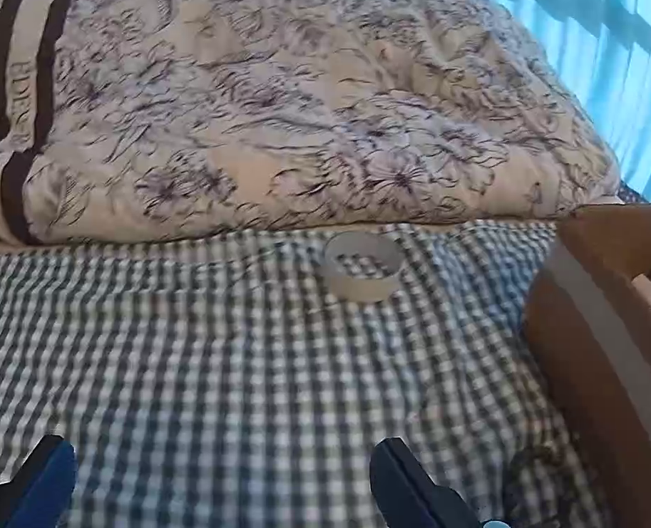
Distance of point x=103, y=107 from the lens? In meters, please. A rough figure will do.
0.59 meters
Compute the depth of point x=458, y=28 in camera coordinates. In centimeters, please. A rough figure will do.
67 centimeters
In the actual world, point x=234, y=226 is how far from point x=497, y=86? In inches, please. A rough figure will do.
18 inches
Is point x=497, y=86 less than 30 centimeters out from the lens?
no
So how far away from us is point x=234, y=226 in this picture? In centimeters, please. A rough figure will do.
49 centimeters
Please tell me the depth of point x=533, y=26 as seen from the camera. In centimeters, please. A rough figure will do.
124 centimeters
